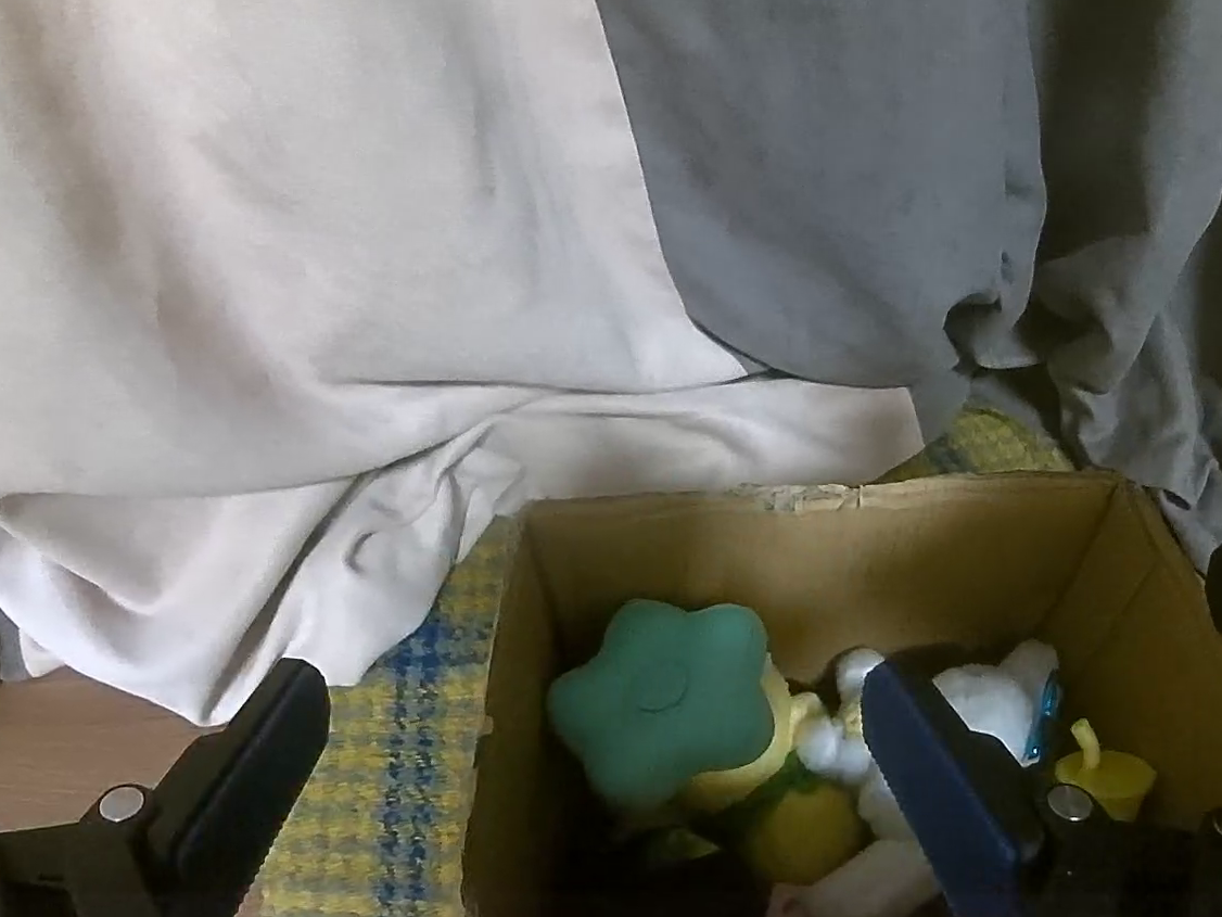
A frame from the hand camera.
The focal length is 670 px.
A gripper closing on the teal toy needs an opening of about 77 mm.
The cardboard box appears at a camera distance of 223 mm.
